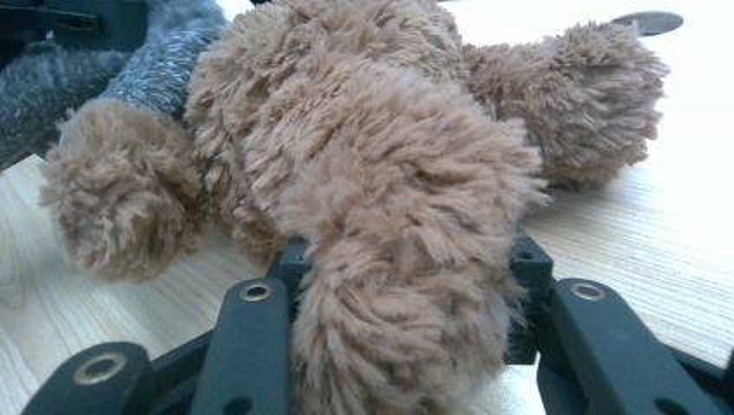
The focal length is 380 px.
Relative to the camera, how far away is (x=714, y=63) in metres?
0.231

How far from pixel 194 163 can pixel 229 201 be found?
3.0 cm

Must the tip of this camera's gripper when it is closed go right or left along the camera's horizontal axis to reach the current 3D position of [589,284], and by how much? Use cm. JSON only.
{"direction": "right", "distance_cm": 3.5}

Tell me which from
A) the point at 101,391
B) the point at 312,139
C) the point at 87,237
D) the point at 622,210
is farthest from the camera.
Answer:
the point at 622,210

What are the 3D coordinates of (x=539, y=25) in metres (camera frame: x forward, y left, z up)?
(0.341, -0.158, 0.166)

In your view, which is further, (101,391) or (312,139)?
(312,139)

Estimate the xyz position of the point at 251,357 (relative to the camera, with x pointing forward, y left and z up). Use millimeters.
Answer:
(55, 17, -22)

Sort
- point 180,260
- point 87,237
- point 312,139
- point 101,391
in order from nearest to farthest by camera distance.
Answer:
point 101,391 < point 312,139 < point 87,237 < point 180,260

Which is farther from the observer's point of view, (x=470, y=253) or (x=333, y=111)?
(x=333, y=111)

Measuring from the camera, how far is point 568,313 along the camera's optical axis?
6.5 centimetres

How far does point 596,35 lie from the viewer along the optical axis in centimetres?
15.5

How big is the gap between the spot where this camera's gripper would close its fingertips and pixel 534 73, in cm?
10.1

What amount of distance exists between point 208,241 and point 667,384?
0.752ft

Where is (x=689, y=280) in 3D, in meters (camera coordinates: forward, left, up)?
(0.138, -0.119, -0.027)

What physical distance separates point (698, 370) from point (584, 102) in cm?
12.1

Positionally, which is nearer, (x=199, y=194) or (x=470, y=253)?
(x=470, y=253)

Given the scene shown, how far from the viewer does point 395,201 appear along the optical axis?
0.074 m

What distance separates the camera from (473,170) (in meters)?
0.076

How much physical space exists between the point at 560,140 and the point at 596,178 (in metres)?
0.031

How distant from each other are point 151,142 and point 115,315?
0.119 metres

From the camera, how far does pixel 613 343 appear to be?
0.057m

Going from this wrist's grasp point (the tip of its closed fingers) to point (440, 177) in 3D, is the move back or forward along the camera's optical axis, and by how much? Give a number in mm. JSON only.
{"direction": "back", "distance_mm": 36}

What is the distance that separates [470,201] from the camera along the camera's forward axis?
0.073m

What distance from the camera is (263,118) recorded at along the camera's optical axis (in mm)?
101

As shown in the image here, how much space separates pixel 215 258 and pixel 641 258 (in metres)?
0.210

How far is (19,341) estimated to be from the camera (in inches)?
8.35

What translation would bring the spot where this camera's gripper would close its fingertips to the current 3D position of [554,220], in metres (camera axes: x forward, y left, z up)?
(0.062, -0.079, 0.000)
